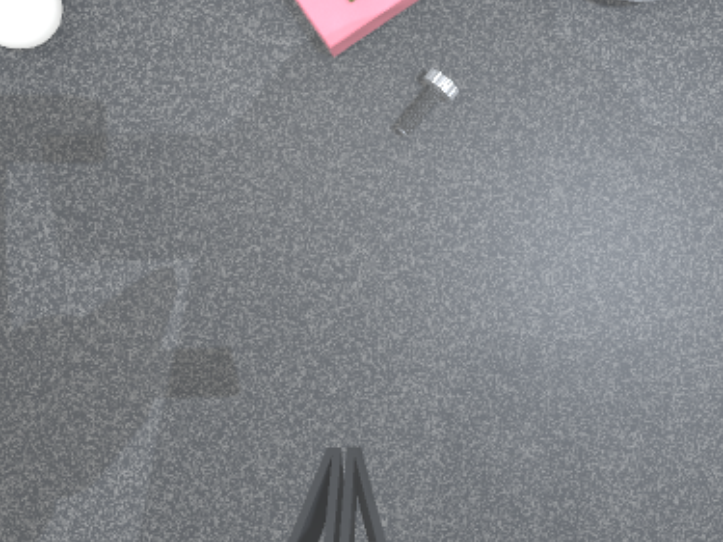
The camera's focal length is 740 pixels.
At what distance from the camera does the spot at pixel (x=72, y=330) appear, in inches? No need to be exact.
Roughly 16 in.
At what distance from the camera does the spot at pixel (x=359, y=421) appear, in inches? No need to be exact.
Roughly 16 in.
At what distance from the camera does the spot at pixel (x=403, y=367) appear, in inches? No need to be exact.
Roughly 16 in.
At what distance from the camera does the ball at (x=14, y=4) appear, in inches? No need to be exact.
Roughly 14 in.
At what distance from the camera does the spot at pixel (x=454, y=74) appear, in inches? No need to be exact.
Roughly 15 in.
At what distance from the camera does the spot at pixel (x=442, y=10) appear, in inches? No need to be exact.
Roughly 15 in.
